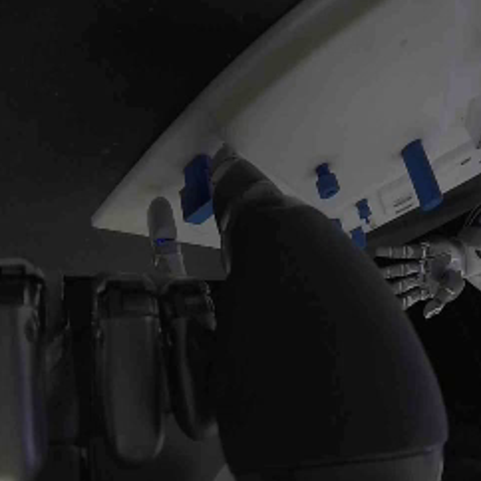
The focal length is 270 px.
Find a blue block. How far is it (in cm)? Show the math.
Position in the image: (422, 177)
Edge pixels: (410, 144), (433, 207)
Size in the image = sqrt((433 - 410)**2 + (207 - 144)**2) = 67 px
Physical size ~ 3.8 cm
Distance from the camera = focal length * physical size / size in the image = 270 * 3.8 / 67 = 15.3 cm
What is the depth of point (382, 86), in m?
0.104
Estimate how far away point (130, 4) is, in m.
0.075
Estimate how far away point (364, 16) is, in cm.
7.2
